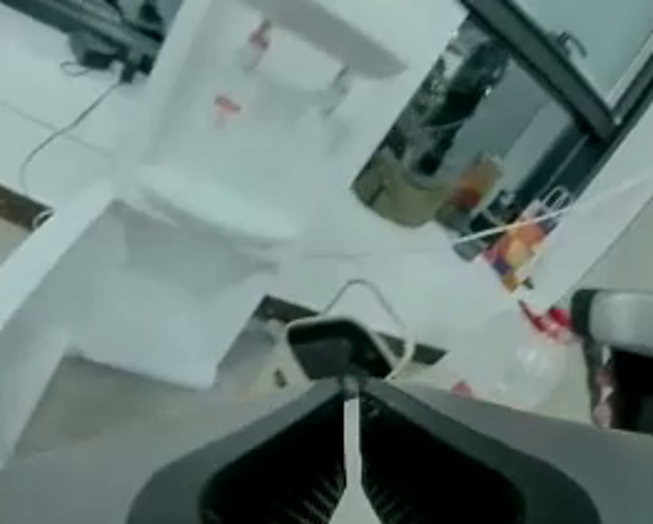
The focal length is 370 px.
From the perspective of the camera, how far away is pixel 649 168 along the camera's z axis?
40.04 inches

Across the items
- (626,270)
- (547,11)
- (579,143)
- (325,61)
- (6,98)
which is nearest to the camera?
(325,61)

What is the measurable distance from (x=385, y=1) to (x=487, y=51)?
39.55 inches

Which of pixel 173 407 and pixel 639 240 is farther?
pixel 639 240

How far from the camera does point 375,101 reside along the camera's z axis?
45.2 cm

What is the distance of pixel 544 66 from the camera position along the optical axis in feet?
3.169

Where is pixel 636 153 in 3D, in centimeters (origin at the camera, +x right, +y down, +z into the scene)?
(111.5, -35.0, 106.7)

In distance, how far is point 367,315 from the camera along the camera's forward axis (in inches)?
44.05

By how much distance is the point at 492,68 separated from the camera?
3.843 feet

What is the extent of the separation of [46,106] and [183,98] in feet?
1.517

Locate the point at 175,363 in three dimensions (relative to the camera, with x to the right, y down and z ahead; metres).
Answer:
(-0.303, 0.209, 0.745)

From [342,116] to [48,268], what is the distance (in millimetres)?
390

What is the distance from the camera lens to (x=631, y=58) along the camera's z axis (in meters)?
1.011

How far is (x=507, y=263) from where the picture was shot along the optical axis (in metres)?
1.242

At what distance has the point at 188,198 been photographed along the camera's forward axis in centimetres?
47.3

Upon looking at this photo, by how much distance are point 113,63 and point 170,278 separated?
547mm

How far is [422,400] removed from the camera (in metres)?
0.098

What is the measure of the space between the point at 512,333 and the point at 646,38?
122.6 cm

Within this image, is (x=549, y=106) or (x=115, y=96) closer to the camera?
(x=115, y=96)

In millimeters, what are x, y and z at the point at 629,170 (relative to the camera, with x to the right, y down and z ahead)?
(1083, -288, 1087)

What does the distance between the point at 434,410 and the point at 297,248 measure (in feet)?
1.618

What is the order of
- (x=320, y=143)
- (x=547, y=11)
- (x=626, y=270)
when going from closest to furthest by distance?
(x=320, y=143) → (x=547, y=11) → (x=626, y=270)

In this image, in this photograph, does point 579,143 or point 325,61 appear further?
point 579,143
